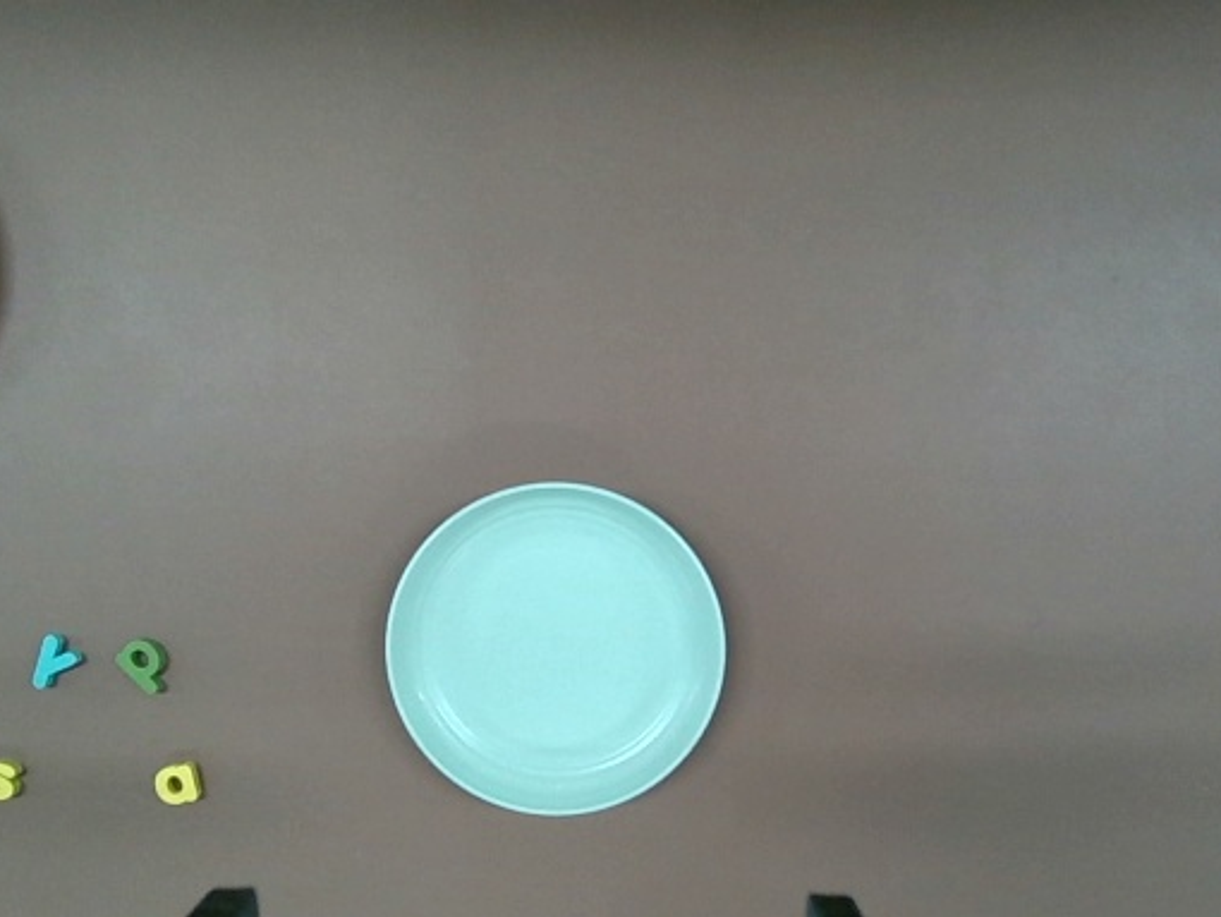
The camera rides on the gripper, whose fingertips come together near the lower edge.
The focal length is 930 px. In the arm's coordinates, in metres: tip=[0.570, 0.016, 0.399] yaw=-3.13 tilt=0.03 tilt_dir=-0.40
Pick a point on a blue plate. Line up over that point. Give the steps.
Blue plate: at (556, 621)
Going straight down, the gripper lands at: (596, 608)
Gap right in the picture ~ -0.024 m
Gap up in the picture ~ -0.007 m
Picture right, in the arm's axes = (cos(yaw), sin(yaw)) = (cos(-3.13), sin(-3.13)) = (-1.000, -0.012)
Picture up, in the arm's axes = (-sin(yaw), cos(yaw)) = (0.012, -1.000)
Move = gap right * picture right + gap up * picture up = -0.024 * (-1.000, -0.012) + (-0.007) * (0.012, -1.000) = (0.024, 0.007) m
Target = tip + move = (0.570, 0.016) + (0.024, 0.007) = (0.594, 0.023) m
Distance to move = sqrt(0.024**2 + 0.007**2) = 0.025 m
Lined up before the move (within 0.02 m)? 0.025 >= 0.02, so no
